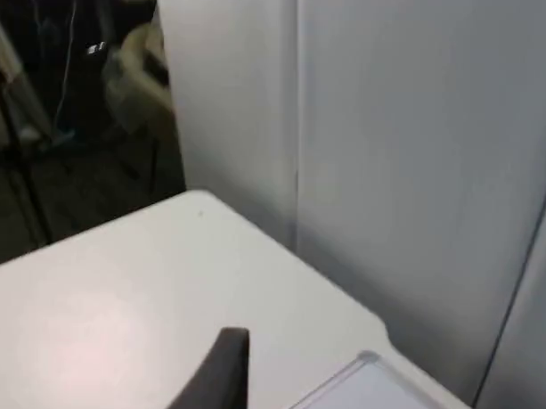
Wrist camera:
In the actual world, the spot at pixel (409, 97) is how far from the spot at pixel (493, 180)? 0.141 m
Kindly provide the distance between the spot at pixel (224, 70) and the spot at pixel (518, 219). 0.566 m
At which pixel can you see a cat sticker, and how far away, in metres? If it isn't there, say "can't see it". can't see it
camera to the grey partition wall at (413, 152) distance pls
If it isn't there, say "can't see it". 0.691 m
